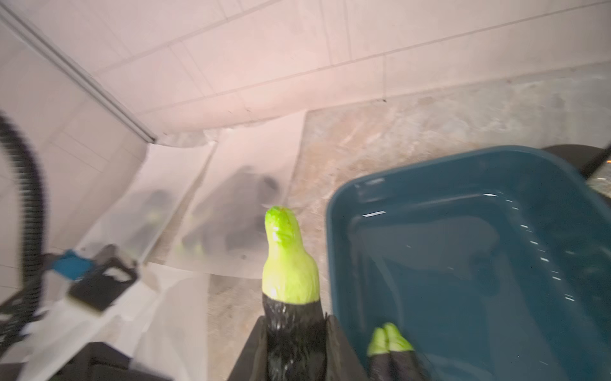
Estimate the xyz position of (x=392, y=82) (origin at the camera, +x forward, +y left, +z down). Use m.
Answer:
(0.436, -0.167, -0.193)

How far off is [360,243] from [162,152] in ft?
2.00

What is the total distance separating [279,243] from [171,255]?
44.4 centimetres

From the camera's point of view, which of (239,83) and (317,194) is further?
(239,83)

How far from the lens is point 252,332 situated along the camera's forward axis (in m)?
0.08

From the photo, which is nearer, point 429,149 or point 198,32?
point 429,149

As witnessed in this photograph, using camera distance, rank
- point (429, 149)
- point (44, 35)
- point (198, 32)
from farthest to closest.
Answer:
point (44, 35)
point (198, 32)
point (429, 149)

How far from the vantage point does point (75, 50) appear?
1.669ft

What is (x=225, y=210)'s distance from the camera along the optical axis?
0.44m

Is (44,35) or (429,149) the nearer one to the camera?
(429,149)

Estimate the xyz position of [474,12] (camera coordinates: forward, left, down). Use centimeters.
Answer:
(34.2, -24.5, -24.2)

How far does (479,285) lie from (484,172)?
0.416 ft

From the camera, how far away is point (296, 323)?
72 mm

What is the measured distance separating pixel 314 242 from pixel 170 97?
1.749 ft

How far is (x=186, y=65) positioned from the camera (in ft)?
1.60

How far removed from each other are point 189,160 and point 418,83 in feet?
1.80

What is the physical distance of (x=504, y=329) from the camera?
0.23m

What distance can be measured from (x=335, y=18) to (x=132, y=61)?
47.2 cm

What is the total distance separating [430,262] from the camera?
281 millimetres

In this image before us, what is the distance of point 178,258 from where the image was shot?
415 millimetres

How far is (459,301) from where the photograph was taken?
252 millimetres

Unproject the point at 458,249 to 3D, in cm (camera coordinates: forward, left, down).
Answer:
(27.9, -19.2, 7.1)

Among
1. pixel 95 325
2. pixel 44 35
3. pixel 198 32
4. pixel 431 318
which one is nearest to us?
pixel 95 325
